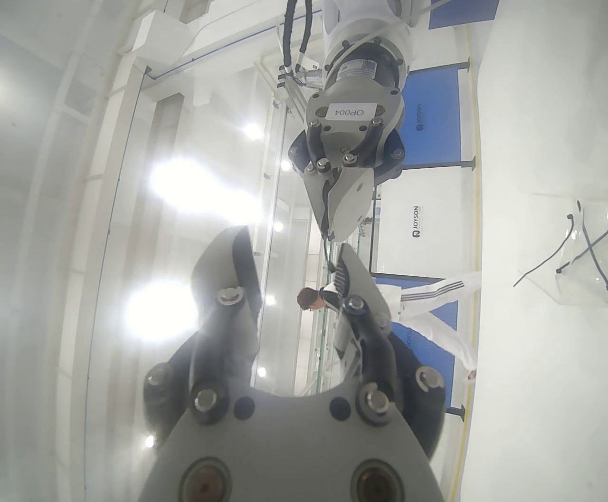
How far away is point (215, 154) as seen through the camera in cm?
482.9

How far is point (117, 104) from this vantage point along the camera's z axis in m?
3.902

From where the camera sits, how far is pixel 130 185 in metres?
3.808

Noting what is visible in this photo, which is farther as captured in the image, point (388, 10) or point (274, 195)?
point (274, 195)

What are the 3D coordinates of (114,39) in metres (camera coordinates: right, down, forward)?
(-3.469, -4.035, 3.899)

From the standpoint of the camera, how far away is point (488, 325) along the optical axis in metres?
0.429

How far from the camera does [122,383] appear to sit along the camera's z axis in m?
3.153

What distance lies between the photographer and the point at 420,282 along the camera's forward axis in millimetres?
2751

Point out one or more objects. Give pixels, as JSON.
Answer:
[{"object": "thin black zip tie", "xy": [331, 267]}, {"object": "clear plastic bag", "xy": [570, 265]}]

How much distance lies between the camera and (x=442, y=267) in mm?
2727

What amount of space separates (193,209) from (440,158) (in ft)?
13.613

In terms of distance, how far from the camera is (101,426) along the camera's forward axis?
2872 millimetres

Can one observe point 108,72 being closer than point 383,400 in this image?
No

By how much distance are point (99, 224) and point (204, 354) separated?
4.278m

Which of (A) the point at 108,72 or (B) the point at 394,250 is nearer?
(B) the point at 394,250

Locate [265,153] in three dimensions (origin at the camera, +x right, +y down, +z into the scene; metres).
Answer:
(-0.656, -2.117, 4.933)

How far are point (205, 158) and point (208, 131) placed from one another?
22.85 inches

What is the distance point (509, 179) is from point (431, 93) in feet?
11.392
